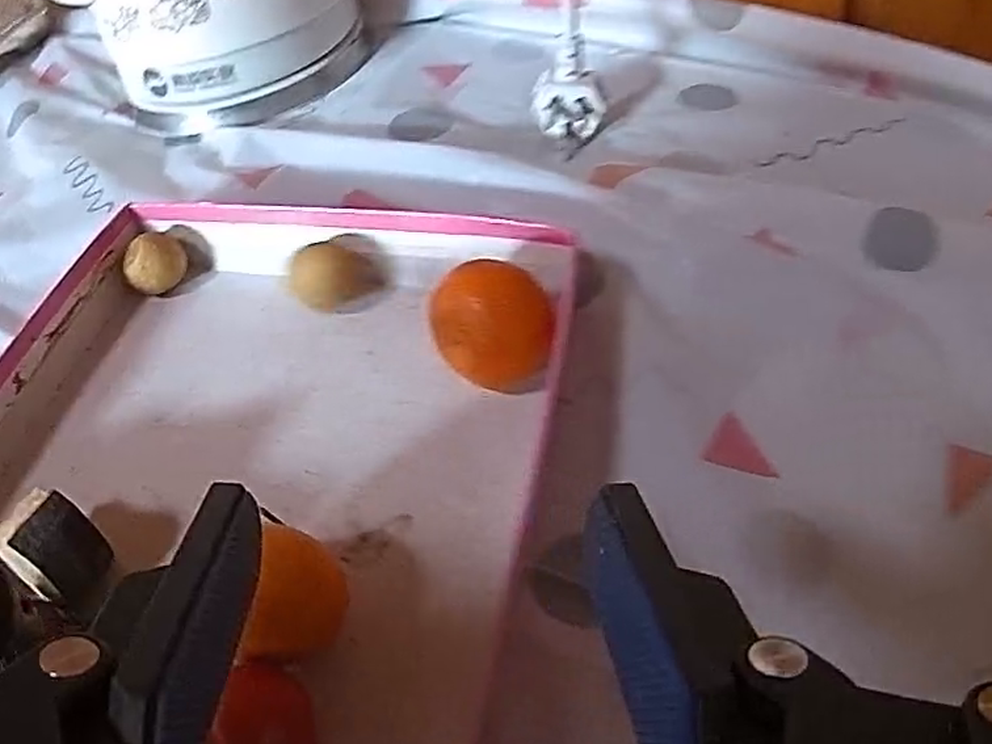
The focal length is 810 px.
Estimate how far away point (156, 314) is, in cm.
31.0
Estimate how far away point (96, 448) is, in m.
0.26
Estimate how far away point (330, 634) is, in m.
0.19
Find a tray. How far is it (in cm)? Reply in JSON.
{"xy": [121, 402], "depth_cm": 27.6}
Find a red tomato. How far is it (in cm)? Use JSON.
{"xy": [259, 739], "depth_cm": 16.2}
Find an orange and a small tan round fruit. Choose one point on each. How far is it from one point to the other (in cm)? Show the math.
Orange: at (492, 319), depth ≈ 23.9 cm
Small tan round fruit: at (324, 272), depth ≈ 29.1 cm
Offset across the image ≈ 5.8 cm
Depth offset = 29.1 - 23.9 = 5.2 cm
Distance = √(offset across the image² + depth offset²) = √(5.8² + 5.2²) = 7.8 cm
